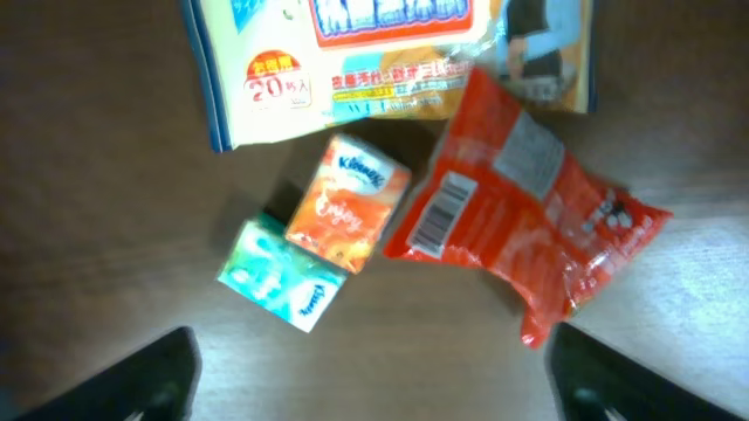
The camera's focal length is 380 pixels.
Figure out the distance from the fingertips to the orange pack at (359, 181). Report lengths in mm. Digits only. 144
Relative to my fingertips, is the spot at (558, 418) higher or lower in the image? lower
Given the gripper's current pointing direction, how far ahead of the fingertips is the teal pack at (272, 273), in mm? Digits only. 137
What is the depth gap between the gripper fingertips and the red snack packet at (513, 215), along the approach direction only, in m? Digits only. 0.116
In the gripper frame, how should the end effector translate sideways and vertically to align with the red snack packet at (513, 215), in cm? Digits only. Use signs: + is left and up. (-7.6, -2.2)
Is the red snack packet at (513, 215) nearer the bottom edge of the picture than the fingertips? no
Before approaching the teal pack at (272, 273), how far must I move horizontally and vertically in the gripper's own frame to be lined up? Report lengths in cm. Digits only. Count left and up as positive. (6.8, -7.6)
